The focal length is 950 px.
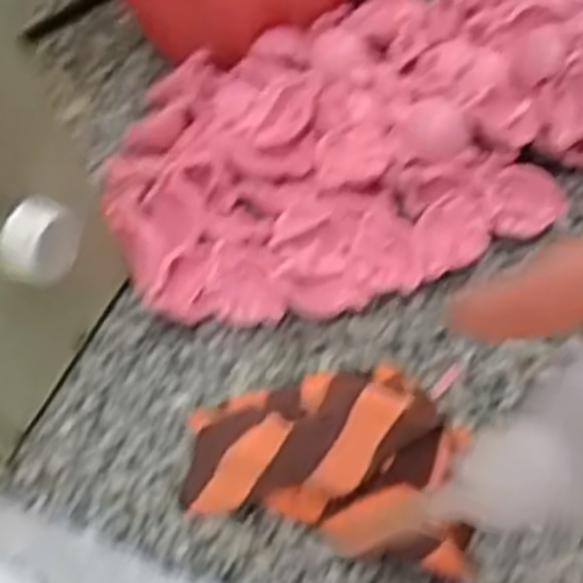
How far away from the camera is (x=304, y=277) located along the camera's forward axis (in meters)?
0.372

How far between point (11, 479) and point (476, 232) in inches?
7.86

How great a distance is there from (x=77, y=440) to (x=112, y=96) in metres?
0.189

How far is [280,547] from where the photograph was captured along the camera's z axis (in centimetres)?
32.3

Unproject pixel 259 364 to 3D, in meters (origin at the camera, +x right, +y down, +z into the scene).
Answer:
(-0.012, 0.029, 0.372)

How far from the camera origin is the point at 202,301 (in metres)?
0.378

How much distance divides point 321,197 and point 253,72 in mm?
88

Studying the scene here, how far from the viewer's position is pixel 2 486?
1.159 ft

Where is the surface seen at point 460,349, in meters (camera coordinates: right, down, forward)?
(0.065, 0.022, 0.359)

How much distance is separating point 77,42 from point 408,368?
0.267 meters

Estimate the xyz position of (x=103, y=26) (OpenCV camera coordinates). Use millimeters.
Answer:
(-98, -138, 510)

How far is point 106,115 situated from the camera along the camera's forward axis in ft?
1.531

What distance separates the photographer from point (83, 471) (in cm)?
35.3

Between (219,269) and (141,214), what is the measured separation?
0.045m

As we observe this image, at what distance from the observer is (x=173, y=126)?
1.422 ft

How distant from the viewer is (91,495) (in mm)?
349

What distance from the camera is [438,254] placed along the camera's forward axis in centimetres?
37.6
